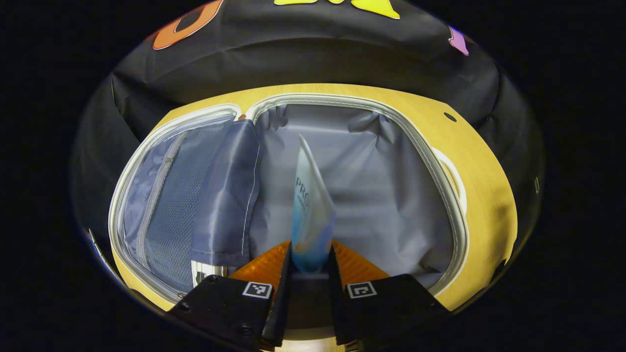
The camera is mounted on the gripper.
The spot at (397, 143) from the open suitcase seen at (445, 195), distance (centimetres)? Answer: My estimate is 10.6 cm.
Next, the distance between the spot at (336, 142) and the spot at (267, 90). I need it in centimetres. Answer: I get 30.0 cm.
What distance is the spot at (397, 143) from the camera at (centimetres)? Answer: Approximately 18.8 cm.
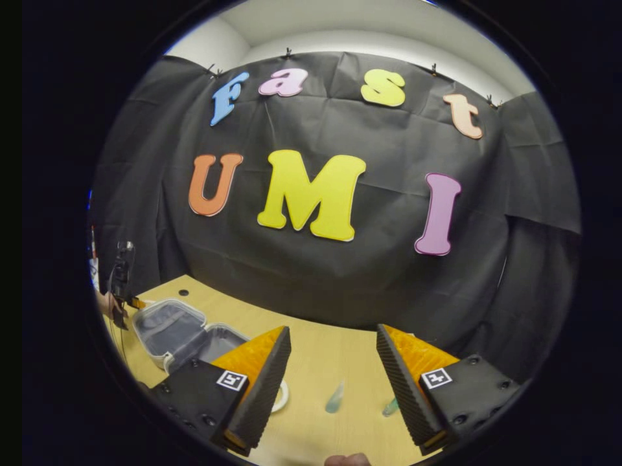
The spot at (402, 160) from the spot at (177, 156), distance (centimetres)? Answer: My estimate is 123.9 cm.
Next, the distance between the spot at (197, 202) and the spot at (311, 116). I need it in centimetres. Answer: I get 72.3 cm.
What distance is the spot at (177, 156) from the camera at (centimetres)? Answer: Approximately 98.1 cm.
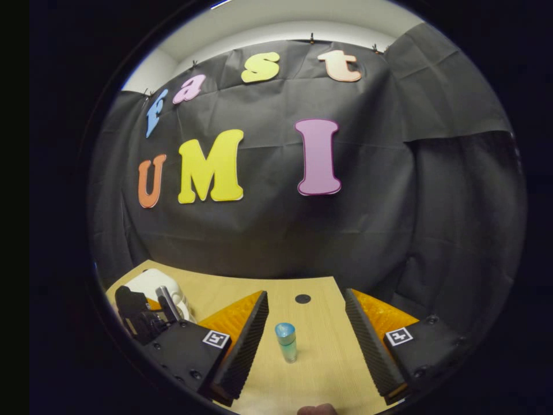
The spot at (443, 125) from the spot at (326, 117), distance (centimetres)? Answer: My estimate is 56.0 cm.
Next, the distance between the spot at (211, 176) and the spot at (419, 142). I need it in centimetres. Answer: I get 102.3 cm.
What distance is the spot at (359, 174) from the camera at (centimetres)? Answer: Approximately 68.2 cm.
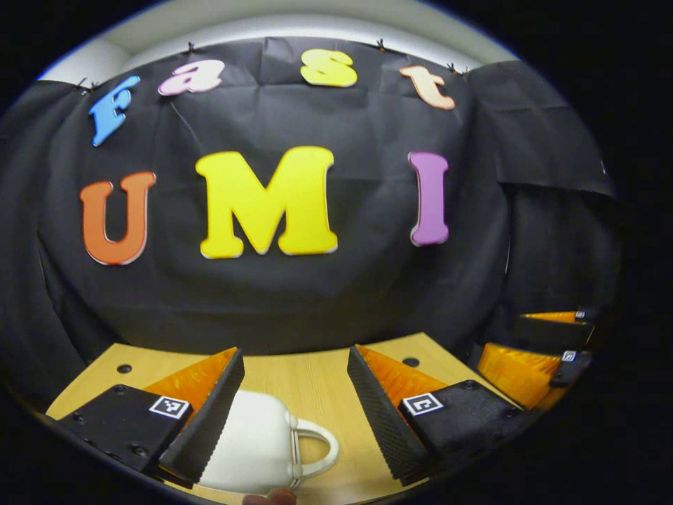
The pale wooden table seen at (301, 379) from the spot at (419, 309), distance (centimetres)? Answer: My estimate is 43.5 cm.
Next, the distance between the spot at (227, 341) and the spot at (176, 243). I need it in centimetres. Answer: I get 33.3 cm.
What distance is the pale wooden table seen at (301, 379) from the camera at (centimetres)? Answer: Approximately 48.1 cm.
